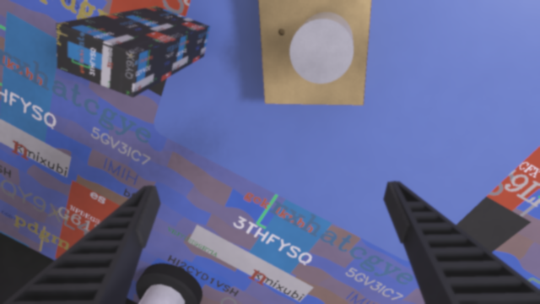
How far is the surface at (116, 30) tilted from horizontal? 90°
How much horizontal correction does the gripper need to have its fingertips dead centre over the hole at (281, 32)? 2 in
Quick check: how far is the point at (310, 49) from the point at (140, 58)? 4 in
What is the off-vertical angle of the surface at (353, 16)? 90°
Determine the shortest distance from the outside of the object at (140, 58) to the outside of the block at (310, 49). 2 in
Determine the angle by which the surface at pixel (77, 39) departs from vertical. 90°
